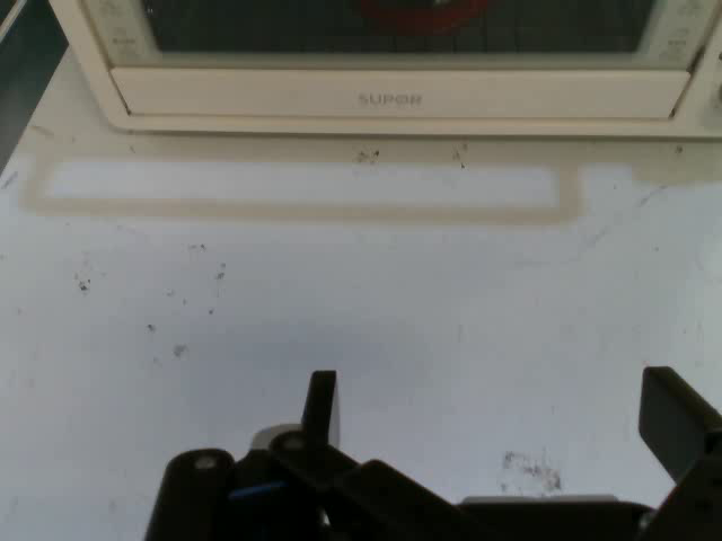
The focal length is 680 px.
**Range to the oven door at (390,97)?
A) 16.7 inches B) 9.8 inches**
A

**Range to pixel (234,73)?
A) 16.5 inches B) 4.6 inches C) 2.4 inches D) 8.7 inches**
A

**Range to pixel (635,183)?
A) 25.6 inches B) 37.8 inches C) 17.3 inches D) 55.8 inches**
C

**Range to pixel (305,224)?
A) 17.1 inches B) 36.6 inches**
A

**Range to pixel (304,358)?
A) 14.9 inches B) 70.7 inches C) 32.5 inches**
A

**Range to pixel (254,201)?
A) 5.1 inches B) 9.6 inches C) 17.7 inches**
C

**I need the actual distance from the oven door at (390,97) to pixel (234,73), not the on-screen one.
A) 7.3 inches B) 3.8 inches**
B

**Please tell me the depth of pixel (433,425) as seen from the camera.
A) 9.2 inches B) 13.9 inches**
B

